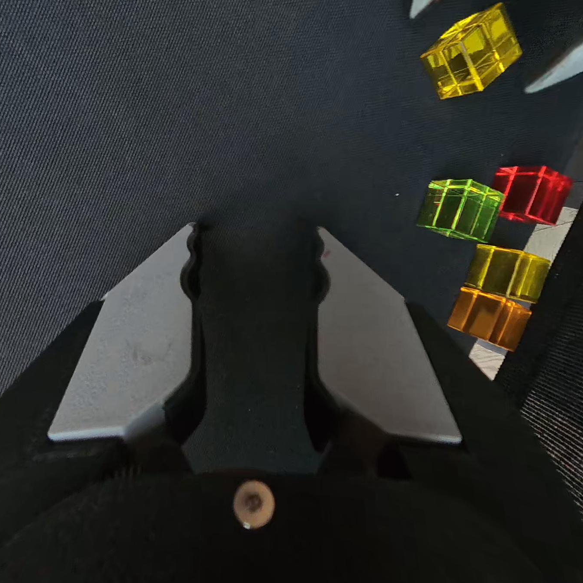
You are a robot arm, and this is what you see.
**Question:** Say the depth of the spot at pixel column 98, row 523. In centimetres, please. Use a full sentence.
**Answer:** The depth of the spot at pixel column 98, row 523 is 5 centimetres.

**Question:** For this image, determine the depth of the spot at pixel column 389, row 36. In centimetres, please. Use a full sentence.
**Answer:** Relative to the camera, the spot at pixel column 389, row 36 sits at a depth of 15 centimetres.

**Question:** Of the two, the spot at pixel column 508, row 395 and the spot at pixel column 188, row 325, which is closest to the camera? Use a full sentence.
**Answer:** Out of the spot at pixel column 508, row 395 and the spot at pixel column 188, row 325, closest to the camera is the spot at pixel column 188, row 325.

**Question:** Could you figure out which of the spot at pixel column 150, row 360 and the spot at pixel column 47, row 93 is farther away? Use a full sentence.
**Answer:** Depth comparison of the spot at pixel column 150, row 360 and the spot at pixel column 47, row 93: the farther is the spot at pixel column 47, row 93.

